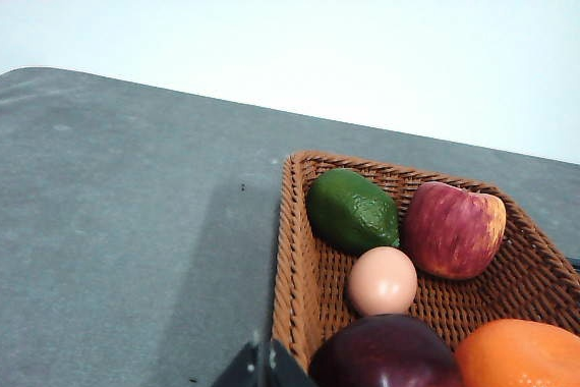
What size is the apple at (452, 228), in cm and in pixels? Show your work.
Actual size ≈ 6.4 cm
Opposite edges: (442, 276), (462, 190)
Size in the image = √((462 − 442)² + (276 − 190)²) = 88 px
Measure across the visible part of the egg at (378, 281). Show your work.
Actual size ≈ 4.3 cm
Opposite edges: (348, 281), (416, 281)
Size in the image = 416 − 348 = 68 px
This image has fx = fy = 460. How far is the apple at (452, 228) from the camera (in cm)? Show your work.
Distance from the camera = focal length × actual size ÷ size in the image = 460 × 6.4 ÷ 88 = 33.5 cm
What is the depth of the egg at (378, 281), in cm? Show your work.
Distance from the camera = focal length × actual size ÷ size in the image = 460 × 4.3 ÷ 68 = 29.1 cm
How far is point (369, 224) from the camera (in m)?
0.347
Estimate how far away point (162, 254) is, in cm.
35.3
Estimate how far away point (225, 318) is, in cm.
30.6
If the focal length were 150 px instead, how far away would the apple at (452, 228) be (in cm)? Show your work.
Distance from the camera = focal length × actual size ÷ size in the image = 150 × 6.4 ÷ 88 = 10.9 cm
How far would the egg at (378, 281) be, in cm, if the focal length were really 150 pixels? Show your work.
Distance from the camera = focal length × actual size ÷ size in the image = 150 × 4.3 ÷ 68 = 9.5 cm
